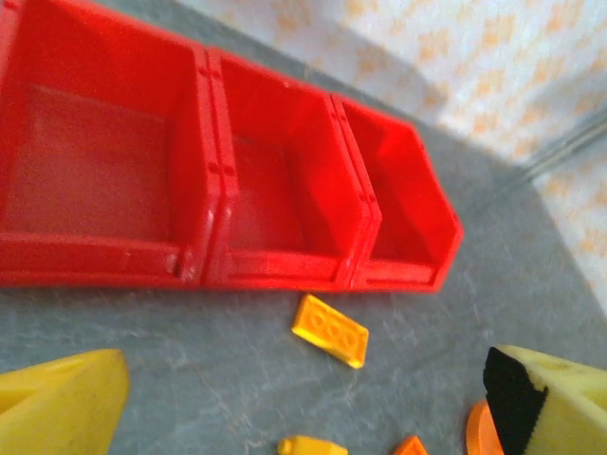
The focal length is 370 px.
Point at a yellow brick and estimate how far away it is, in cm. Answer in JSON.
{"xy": [328, 330], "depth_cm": 29.3}
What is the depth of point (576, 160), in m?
0.759
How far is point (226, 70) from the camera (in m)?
0.297
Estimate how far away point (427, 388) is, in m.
0.335
